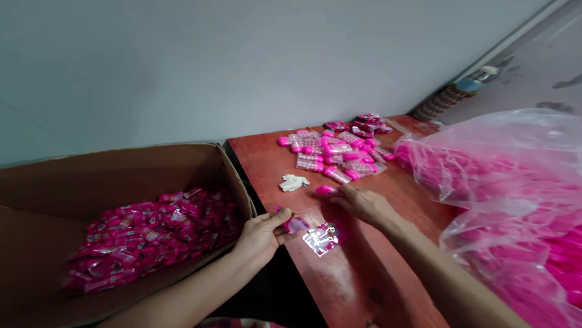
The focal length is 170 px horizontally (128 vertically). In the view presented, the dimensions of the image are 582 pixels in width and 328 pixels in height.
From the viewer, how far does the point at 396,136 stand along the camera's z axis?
67.6cm

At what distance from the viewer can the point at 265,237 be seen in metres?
0.24

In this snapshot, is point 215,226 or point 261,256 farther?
point 215,226

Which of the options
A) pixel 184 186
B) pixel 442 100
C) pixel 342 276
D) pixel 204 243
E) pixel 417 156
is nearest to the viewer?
pixel 342 276

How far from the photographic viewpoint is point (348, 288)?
10.93 inches

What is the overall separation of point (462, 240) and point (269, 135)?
0.55 metres

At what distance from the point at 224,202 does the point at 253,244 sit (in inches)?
17.10

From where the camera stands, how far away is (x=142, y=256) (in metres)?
0.47

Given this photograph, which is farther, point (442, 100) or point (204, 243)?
point (442, 100)

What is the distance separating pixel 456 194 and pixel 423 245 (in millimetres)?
292

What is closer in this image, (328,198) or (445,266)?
(445,266)

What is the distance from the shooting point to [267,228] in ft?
0.81

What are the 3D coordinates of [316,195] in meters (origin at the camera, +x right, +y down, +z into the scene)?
(0.056, 0.099, 0.393)

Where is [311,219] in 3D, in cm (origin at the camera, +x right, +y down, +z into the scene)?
(4.1, 15.3, 34.4)

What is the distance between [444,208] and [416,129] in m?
0.44

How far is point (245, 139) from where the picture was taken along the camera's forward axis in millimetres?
476

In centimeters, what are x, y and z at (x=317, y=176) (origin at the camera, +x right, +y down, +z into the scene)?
(6.5, 4.2, 43.6)

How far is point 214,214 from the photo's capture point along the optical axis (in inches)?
21.53

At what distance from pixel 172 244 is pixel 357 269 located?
581 mm

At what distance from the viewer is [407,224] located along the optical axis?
28.0 cm

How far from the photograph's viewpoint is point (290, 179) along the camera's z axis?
397 millimetres

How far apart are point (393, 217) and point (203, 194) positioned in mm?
597

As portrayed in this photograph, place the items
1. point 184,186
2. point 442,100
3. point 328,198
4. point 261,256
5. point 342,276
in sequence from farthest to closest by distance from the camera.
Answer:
point 442,100 → point 184,186 → point 328,198 → point 342,276 → point 261,256
